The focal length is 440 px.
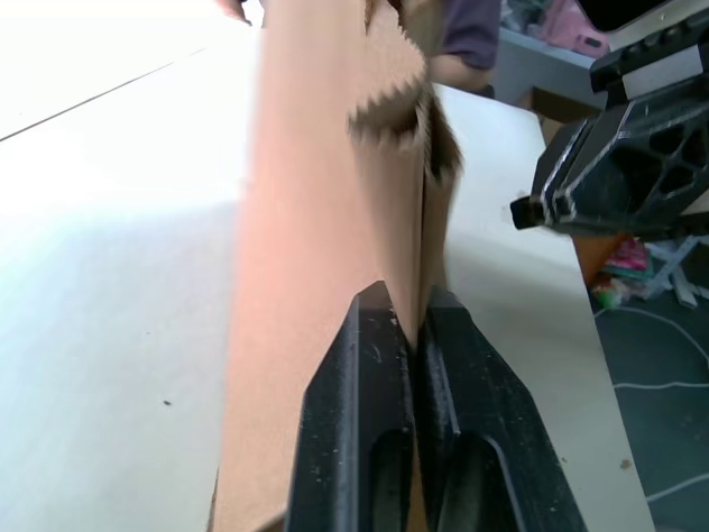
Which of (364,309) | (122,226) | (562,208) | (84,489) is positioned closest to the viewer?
(364,309)

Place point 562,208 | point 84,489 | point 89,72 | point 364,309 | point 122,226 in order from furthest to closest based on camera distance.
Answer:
point 89,72 → point 122,226 → point 84,489 → point 562,208 → point 364,309

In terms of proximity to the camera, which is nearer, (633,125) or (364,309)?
(364,309)

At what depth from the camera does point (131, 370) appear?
0.177 meters

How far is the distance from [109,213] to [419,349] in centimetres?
22.8

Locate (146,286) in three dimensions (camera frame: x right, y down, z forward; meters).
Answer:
(-0.099, 0.010, 0.210)

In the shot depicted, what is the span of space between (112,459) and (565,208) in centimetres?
16.2

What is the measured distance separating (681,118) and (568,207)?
1.51 inches

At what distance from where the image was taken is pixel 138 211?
24.9 centimetres

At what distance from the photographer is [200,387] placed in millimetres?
178

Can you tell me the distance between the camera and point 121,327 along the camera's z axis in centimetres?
19.1

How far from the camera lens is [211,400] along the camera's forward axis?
176mm

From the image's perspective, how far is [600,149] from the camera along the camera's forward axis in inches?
4.26

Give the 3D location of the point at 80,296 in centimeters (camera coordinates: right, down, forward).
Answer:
(-12.3, 1.4, 19.6)

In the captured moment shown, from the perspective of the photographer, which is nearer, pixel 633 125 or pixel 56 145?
pixel 633 125

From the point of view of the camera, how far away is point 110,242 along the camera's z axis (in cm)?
22.5

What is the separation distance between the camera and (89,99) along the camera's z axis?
0.331 meters

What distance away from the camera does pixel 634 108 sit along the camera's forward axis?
115 millimetres

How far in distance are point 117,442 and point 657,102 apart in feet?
0.652

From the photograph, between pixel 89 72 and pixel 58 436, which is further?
pixel 89 72

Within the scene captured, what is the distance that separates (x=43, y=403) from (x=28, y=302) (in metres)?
0.053

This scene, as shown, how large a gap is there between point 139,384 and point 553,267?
0.866ft

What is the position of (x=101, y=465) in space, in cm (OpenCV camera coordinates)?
(-8.6, 6.8, 14.8)
